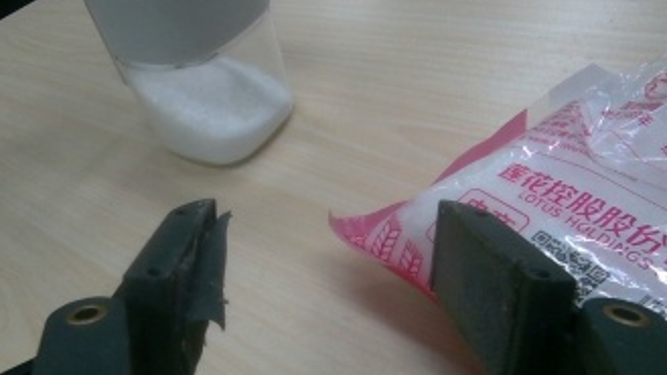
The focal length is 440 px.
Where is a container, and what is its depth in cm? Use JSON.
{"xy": [191, 49], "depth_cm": 19.7}
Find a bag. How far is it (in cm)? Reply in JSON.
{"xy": [588, 201], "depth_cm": 12.6}
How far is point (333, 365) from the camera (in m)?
0.161
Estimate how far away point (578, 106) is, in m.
0.168
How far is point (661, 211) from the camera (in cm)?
12.1
